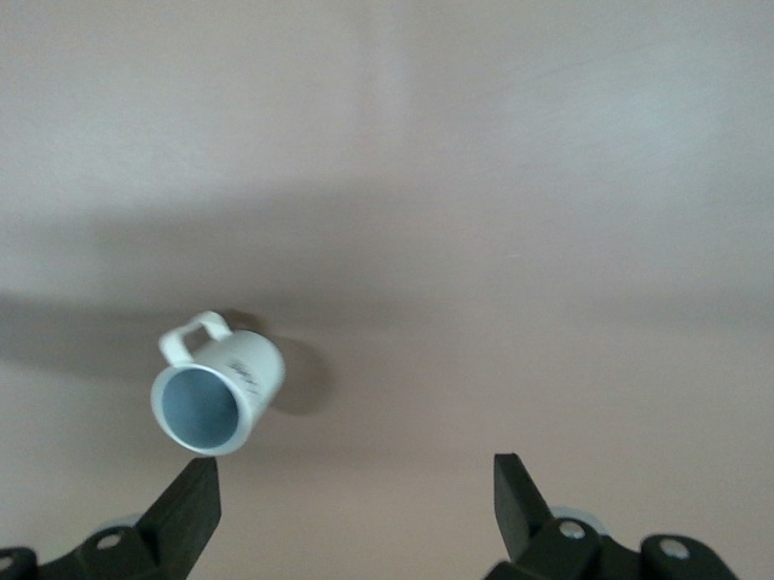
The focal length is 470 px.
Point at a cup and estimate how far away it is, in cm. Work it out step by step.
Pixel: (213, 393)
Opposite edges: (179, 442), (235, 331)
Span in pixels = √((235 − 179)² + (442 − 331)²) = 124 px
True span ≈ 10.9 cm
Depth = focal length × true span ÷ span in pixels = 470 × 10.9 ÷ 124 = 41.3 cm
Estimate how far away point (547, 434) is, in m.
0.46
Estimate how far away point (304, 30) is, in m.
0.39
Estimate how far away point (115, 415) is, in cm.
51.9
